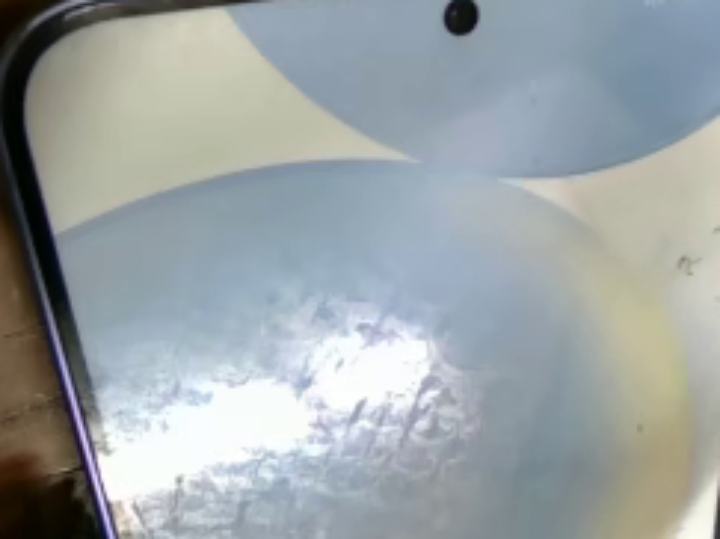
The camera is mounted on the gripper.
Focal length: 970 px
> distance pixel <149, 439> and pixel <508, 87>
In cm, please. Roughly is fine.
5cm or so.
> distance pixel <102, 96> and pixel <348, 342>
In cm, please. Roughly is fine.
3cm or so.
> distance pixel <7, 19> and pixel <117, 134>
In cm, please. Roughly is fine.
1cm or so.
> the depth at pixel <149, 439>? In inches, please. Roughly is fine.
Looks like 4in.
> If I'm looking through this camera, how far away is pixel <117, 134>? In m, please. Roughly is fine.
It's about 0.08m away.
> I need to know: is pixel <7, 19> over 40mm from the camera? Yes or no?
Yes.
